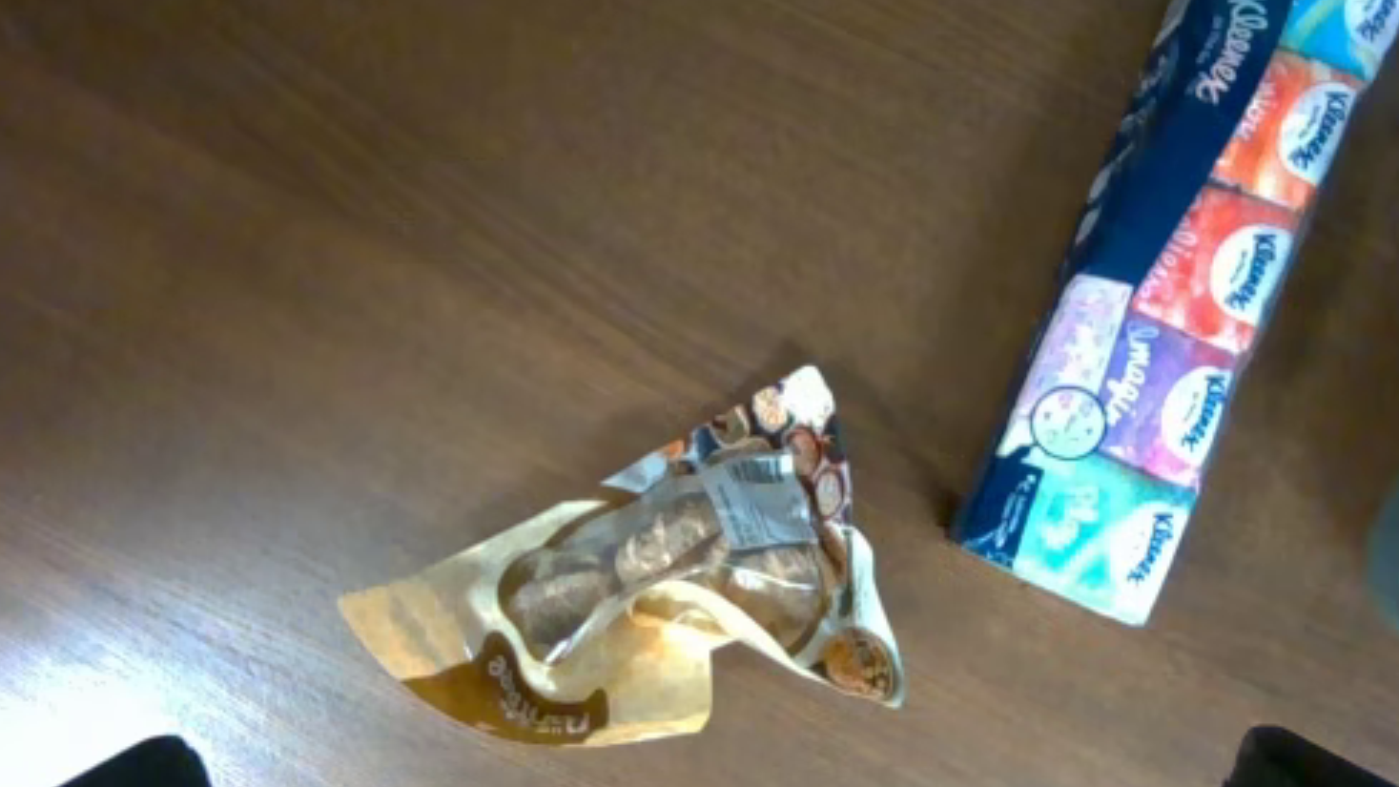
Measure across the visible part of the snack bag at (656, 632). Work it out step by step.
Physical size ≈ 16.1 cm
Opposite edges: (472, 725), (856, 533)
Size in pixels = √((856 − 472)² + (725 − 533)²) = 429 px
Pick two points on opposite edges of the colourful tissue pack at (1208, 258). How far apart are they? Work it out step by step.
Physical size ≈ 7.6 cm
Opposite edges: (1086, 206), (1281, 290)
Size in pixels = √((1281 − 1086)² + (290 − 206)²) = 212 px
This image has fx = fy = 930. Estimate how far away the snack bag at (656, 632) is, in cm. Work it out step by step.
Depth = focal length × physical size ÷ size in pixels = 930 × 16.1 ÷ 429 = 34.9 cm
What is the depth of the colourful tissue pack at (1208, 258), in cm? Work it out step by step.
Depth = focal length × physical size ÷ size in pixels = 930 × 7.6 ÷ 212 = 33.3 cm
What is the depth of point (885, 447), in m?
0.397
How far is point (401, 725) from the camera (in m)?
0.407
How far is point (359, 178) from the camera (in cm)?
41.0
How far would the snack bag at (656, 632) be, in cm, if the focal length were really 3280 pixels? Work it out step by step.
Depth = focal length × physical size ÷ size in pixels = 3280 × 16.1 ÷ 429 = 123.1 cm
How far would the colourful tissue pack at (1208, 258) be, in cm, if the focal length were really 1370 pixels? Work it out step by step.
Depth = focal length × physical size ÷ size in pixels = 1370 × 7.6 ÷ 212 = 49.1 cm
